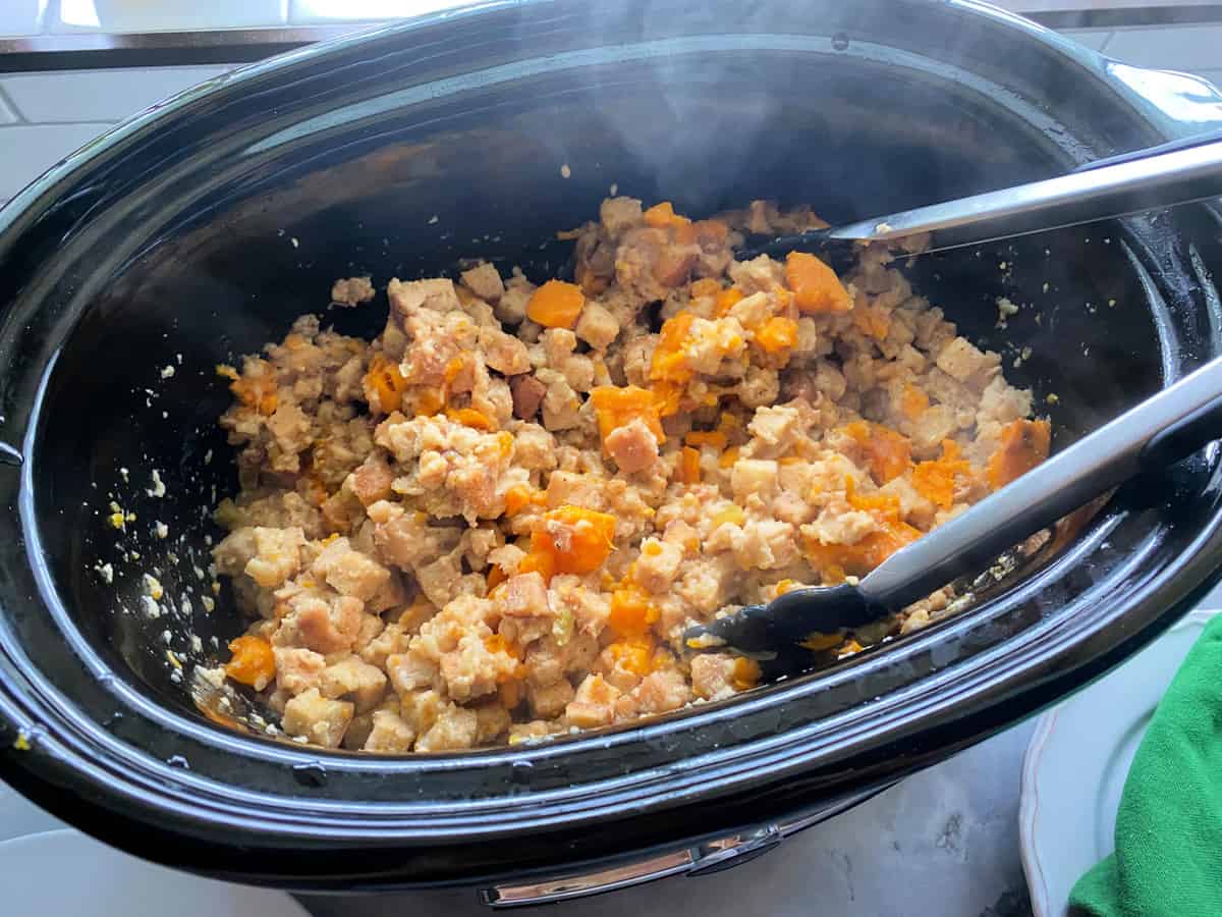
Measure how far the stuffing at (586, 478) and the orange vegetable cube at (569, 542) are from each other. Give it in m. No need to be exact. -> 0.03
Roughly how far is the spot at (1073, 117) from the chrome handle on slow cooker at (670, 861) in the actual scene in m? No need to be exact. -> 0.23
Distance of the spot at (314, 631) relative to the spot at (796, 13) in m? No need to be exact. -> 0.22
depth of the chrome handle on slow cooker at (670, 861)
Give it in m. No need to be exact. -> 0.35
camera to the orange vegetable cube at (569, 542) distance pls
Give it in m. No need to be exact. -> 0.36
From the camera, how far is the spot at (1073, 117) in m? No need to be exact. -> 0.36
